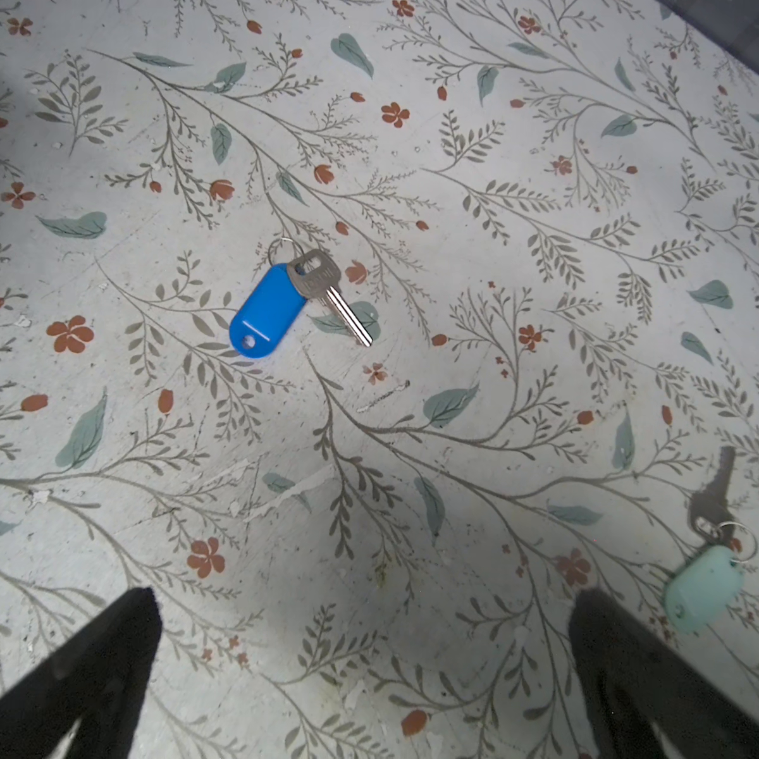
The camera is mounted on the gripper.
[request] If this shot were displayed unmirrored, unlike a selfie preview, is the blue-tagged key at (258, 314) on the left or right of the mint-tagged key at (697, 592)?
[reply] left
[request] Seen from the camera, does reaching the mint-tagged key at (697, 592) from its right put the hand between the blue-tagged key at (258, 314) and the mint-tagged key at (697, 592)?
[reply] no
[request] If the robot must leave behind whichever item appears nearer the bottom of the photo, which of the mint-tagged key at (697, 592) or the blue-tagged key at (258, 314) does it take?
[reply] the blue-tagged key
